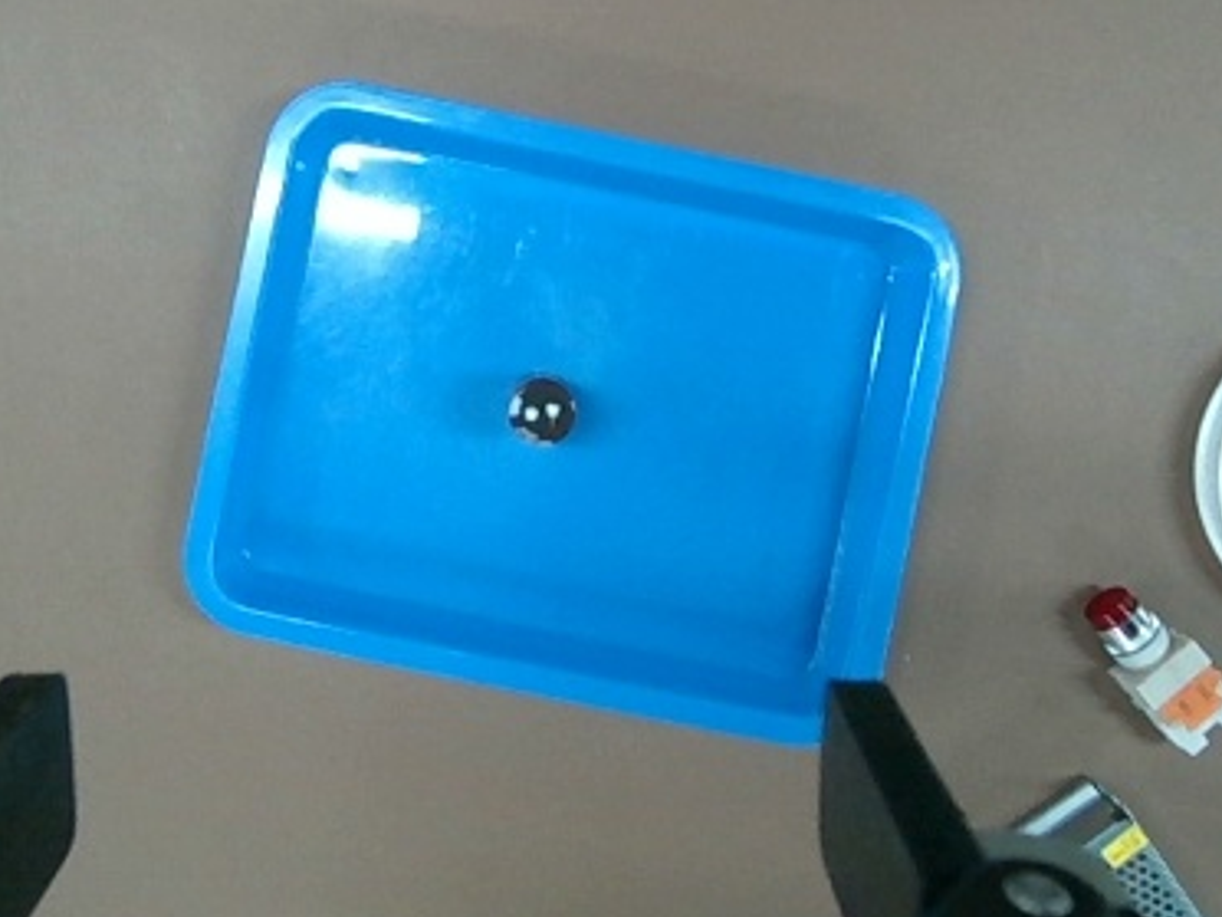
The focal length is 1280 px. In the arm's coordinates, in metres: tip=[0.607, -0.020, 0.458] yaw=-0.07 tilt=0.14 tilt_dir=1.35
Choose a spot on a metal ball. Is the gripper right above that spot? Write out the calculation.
Metal ball: pixel (546, 415)
Where the gripper would land: (488, 445)
Error right in the picture ≈ 0.028 m
Error up in the picture ≈ 0.017 m
Picture right, in the arm's axes = (cos(yaw), sin(yaw)) = (cos(-0.07), sin(-0.07)) = (0.998, -0.070)
Picture up, in the arm's axes = (-sin(yaw), cos(yaw)) = (0.070, 0.998)
Move = error right × picture right + error up × picture up = 0.028 × (0.998, -0.070) + 0.017 × (0.070, 0.998) = (0.029, 0.015) m
New position = tip + move = (0.607, -0.020) + (0.029, 0.015) = (0.636, -0.005) m
Length of the move = √(0.029² + 0.015²) = 0.033 m
Lined up (within 0.02 m)? 0.033 ≥ 0.02, so no
